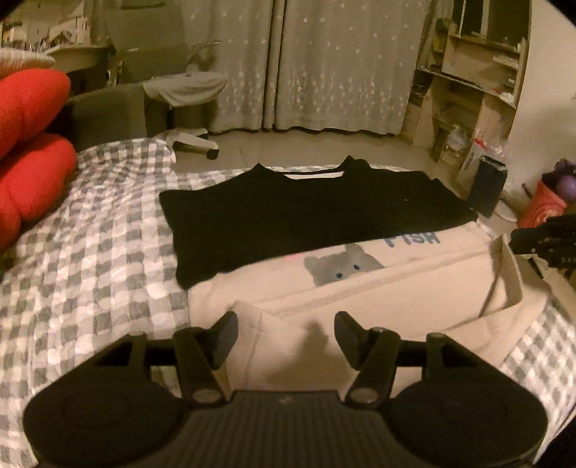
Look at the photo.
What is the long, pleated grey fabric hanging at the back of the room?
A curtain
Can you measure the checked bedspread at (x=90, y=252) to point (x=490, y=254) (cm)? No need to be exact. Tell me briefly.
Close to 46 cm.
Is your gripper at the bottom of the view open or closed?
It is open
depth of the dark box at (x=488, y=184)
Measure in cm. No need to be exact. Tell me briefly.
112 cm, roughly.
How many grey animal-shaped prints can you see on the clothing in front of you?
There is one grey animal-shaped print.
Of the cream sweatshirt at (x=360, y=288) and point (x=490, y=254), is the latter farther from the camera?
yes
